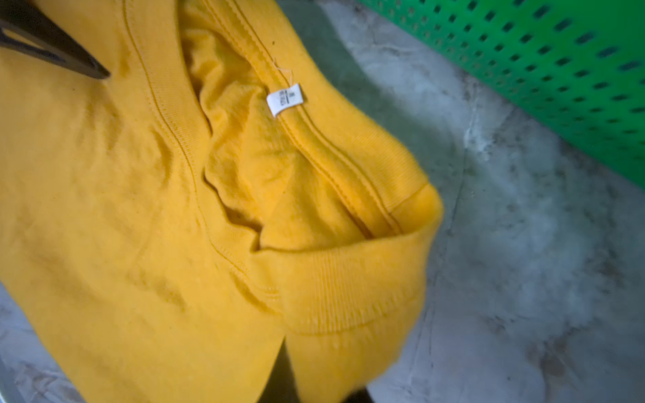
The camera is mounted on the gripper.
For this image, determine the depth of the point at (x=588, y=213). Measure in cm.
about 13.6 cm

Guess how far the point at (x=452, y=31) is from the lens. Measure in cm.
about 11.1 cm

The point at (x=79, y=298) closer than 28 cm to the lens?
yep

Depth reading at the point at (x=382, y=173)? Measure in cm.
about 11.5 cm

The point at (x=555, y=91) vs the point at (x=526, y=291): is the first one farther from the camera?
nope

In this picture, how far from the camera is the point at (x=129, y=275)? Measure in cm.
about 16.2 cm

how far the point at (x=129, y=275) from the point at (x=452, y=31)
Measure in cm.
about 24.3 cm

